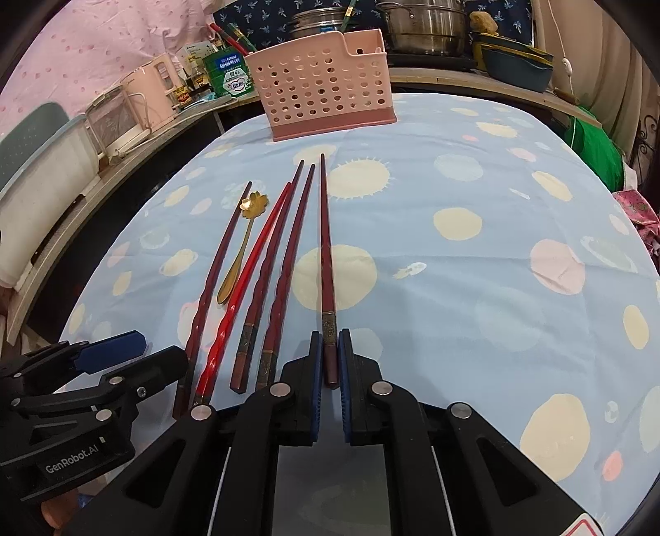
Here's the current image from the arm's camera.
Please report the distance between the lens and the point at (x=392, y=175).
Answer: 210 mm
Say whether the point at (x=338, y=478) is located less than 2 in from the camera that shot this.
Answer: nope
